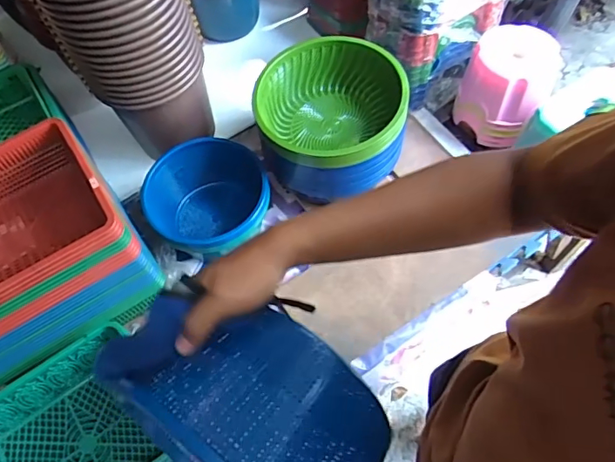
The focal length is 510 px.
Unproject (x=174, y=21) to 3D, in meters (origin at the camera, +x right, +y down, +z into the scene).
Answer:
(-0.256, -0.403, 0.974)

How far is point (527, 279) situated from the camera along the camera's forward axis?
1.51 m

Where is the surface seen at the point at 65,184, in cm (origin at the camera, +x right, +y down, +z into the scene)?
(-47.9, -9.2, 100.2)

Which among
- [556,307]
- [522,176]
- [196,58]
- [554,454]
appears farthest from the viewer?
[196,58]

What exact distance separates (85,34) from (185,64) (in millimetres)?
200

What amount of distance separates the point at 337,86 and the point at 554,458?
973mm

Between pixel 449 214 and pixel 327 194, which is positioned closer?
pixel 449 214

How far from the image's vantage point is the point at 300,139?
3.537 ft

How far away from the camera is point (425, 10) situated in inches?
41.97

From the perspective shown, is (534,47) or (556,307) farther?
(534,47)

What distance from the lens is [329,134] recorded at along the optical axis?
1116 mm

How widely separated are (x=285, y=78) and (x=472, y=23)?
0.46 meters

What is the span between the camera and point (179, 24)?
98.4cm

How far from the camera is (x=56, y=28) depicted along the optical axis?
0.92m

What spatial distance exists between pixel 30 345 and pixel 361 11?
1.10 metres

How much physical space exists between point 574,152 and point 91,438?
91.4 cm

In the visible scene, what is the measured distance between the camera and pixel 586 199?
1.204 feet

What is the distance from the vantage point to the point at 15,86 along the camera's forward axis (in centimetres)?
109.8

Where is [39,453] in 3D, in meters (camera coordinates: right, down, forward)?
(-0.482, 0.400, 0.910)

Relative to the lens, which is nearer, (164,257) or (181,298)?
(181,298)

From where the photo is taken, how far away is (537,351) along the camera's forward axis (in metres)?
0.37

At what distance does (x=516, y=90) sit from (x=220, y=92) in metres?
0.71

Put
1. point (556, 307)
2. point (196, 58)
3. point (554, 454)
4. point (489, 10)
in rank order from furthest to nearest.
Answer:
point (489, 10) > point (196, 58) > point (556, 307) > point (554, 454)
